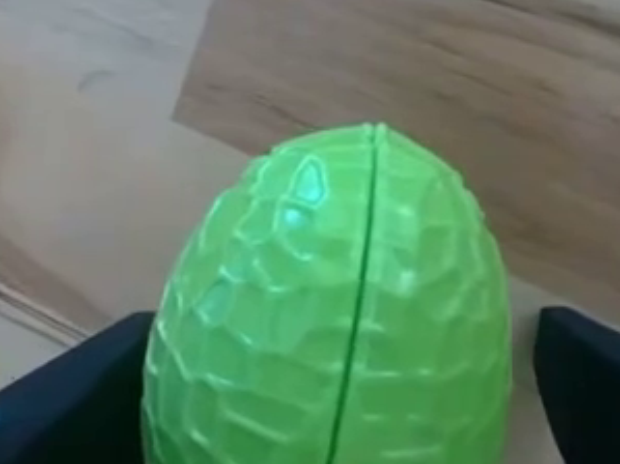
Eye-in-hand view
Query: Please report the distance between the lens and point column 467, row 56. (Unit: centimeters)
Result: 10.7cm
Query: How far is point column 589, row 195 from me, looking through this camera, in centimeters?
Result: 10.6cm
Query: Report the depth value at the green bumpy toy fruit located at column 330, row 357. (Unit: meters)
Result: 0.074m
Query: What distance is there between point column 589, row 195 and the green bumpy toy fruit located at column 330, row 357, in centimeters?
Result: 5.6cm
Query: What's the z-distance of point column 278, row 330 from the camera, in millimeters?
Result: 74mm
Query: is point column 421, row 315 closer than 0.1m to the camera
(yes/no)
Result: Yes
